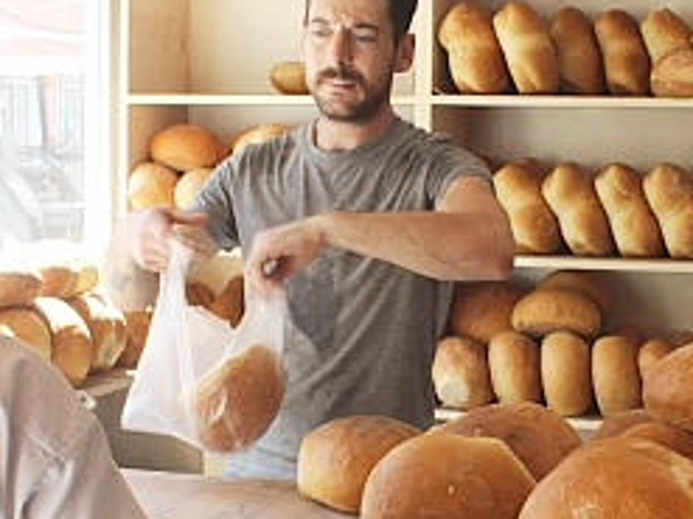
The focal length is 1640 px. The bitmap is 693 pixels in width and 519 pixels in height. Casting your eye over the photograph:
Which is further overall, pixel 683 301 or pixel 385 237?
pixel 683 301

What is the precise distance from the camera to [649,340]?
12.6 feet

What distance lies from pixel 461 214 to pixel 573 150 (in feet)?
5.70

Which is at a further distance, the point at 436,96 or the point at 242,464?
the point at 436,96

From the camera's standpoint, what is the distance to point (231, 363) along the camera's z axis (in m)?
2.09

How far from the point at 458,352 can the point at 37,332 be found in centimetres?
96

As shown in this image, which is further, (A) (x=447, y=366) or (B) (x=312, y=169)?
(A) (x=447, y=366)

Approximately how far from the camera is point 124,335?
4.11 metres

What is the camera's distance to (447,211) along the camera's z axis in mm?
2475

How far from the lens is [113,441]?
416 cm

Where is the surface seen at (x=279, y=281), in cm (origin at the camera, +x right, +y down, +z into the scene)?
(-9, 3, 217)

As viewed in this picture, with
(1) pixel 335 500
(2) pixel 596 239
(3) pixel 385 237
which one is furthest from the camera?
(2) pixel 596 239

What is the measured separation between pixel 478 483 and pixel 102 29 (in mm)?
3177

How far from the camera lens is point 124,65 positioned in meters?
4.24

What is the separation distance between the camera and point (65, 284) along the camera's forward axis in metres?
3.92

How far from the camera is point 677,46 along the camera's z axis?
12.4ft

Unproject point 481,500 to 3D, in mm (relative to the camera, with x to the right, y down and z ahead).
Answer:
(119, 214, 1447)

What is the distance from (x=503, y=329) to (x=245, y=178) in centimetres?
132

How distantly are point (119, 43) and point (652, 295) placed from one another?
1527mm

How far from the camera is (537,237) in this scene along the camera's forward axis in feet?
12.5

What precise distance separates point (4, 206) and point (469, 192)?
1885 millimetres

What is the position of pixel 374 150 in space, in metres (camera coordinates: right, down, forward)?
(0.05, -0.18, 2.65)

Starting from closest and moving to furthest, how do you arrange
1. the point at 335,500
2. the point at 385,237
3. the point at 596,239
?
the point at 335,500, the point at 385,237, the point at 596,239
